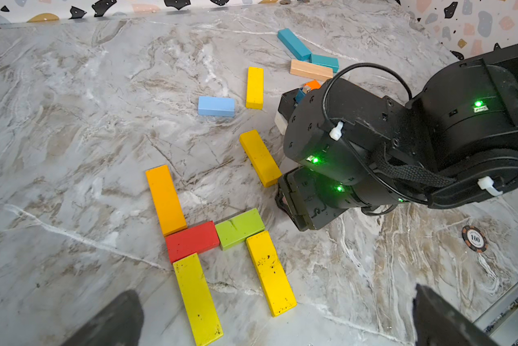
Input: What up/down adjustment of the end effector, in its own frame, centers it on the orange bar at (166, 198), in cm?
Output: down: 13.0
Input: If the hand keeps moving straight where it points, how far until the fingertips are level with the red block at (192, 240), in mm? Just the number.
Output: 190
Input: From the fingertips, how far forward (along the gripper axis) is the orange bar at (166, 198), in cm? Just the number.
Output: 22.9
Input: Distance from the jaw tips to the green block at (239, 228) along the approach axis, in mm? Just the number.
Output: 211
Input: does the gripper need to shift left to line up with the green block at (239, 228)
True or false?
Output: true
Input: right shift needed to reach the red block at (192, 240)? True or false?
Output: false
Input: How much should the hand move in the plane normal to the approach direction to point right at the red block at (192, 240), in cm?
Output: left: 10.3, then down: 16.0
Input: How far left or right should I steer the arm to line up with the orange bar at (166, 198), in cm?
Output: left: 14.3
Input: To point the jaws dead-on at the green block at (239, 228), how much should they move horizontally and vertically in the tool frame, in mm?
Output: left: 48, then down: 161
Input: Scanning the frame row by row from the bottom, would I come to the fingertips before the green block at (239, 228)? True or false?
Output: true
